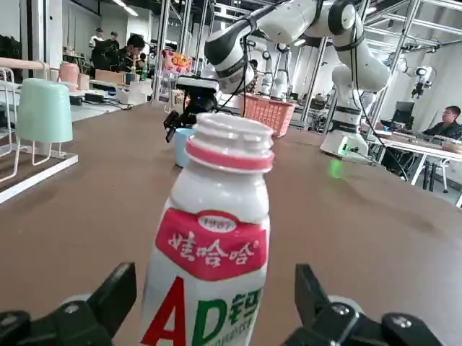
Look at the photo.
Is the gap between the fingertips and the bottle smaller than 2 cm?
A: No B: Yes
A
